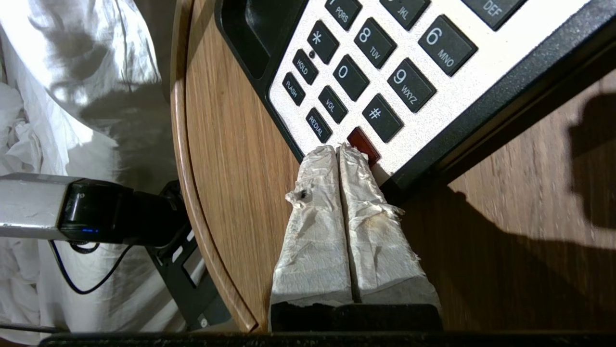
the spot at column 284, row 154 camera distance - 0.197 m
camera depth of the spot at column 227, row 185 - 0.250 m
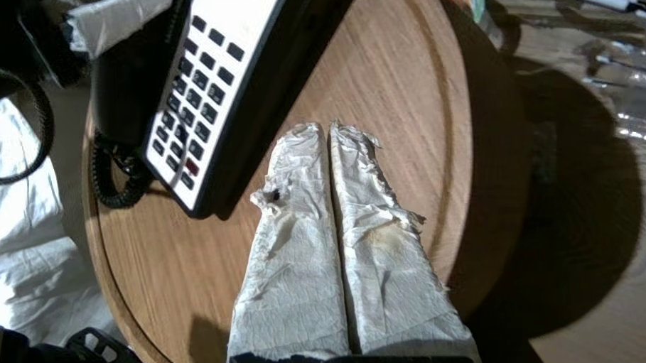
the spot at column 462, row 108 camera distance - 0.246 m
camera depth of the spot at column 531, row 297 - 0.778 m
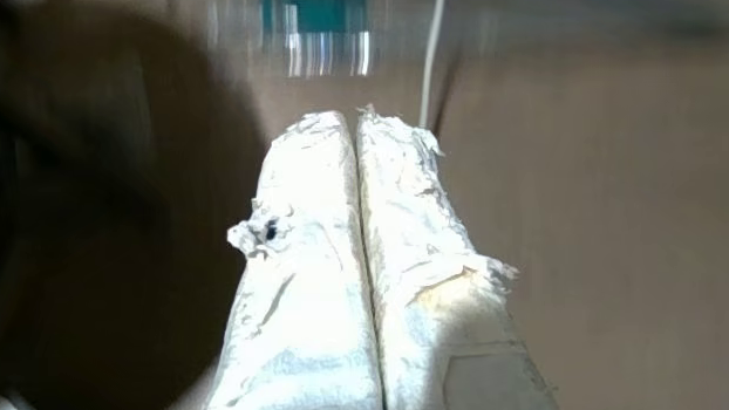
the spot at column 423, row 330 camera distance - 0.080 m
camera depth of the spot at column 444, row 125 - 0.747 m
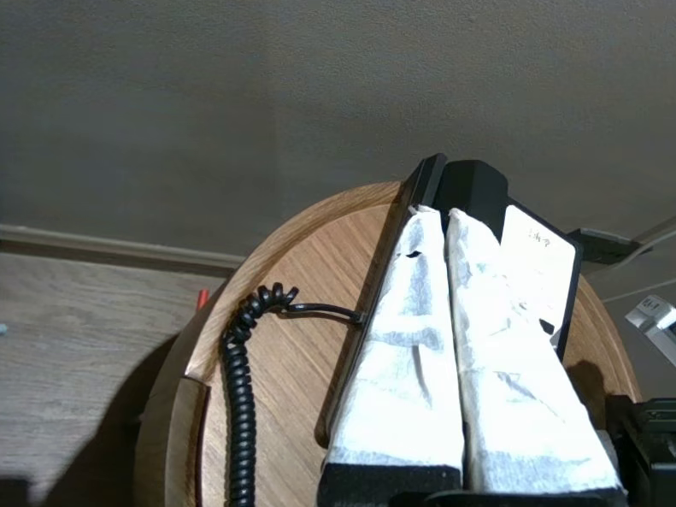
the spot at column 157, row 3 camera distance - 0.386 m
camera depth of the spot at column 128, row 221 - 0.754 m
